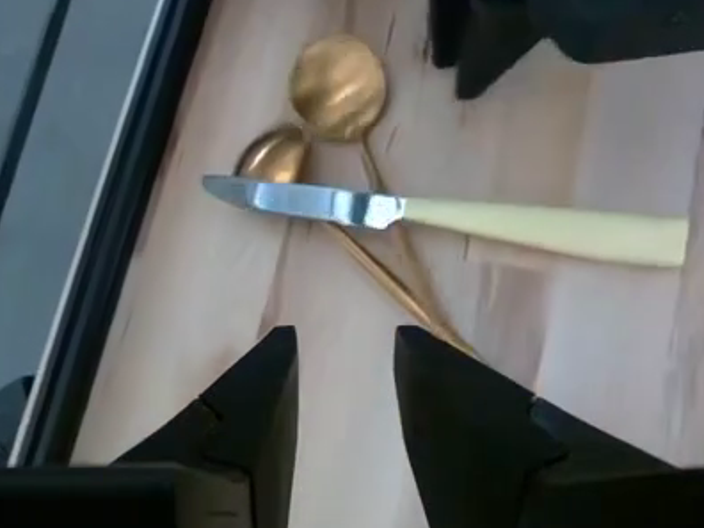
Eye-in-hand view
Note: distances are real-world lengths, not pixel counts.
Straight-line distance, the spot at pixel (57,50) to the spot at pixel (399,461): 183 cm.
The camera is separated from the knife at (431,214) by 27 cm.
The spot at pixel (104,313) is more remote from the camera than the spot at pixel (699,93) by 7 cm.
As the crow flies, the spot at pixel (322,320) to the knife at (431,214) is 7 cm.
